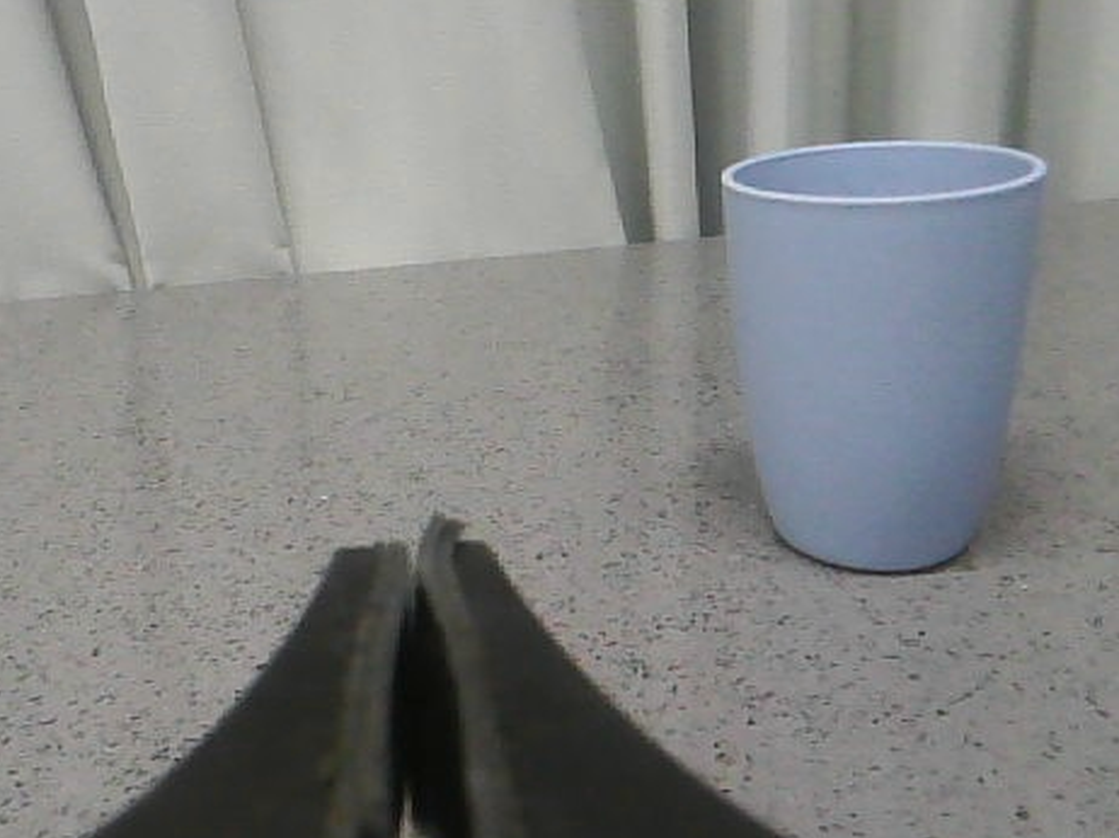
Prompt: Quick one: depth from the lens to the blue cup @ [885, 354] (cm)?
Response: 29.3

